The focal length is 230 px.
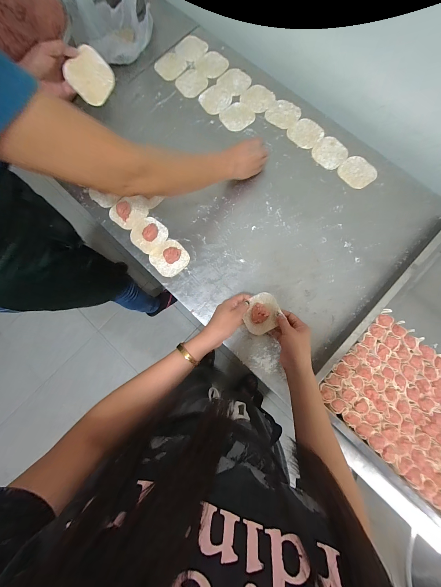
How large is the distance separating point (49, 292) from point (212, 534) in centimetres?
60.6

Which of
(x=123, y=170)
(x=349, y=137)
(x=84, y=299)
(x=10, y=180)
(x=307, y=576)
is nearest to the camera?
(x=307, y=576)

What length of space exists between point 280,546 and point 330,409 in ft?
1.101

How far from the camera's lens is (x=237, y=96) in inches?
24.26

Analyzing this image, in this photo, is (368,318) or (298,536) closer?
(298,536)

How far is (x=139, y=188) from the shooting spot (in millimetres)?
359

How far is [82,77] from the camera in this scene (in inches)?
17.50

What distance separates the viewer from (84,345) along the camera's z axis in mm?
1306

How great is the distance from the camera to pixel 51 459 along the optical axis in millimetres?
249

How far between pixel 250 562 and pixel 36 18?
2.931 feet

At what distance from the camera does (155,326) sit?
55.03 inches

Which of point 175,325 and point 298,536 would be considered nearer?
point 298,536

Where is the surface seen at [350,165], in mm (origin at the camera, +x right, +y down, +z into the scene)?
(320, -316, 573)

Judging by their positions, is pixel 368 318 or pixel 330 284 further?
pixel 330 284

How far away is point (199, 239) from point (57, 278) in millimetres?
361

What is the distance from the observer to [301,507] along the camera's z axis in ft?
0.609

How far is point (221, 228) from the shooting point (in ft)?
1.804

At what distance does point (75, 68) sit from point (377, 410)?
860mm

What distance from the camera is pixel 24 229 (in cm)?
44.9

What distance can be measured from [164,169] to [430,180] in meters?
0.654

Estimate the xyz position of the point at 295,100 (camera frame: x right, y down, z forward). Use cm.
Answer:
(21.1, -53.9, 64.8)

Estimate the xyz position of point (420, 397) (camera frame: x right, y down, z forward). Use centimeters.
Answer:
(38.0, 19.8, 44.0)

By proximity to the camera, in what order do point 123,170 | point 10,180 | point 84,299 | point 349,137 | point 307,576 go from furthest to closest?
point 84,299, point 349,137, point 10,180, point 123,170, point 307,576
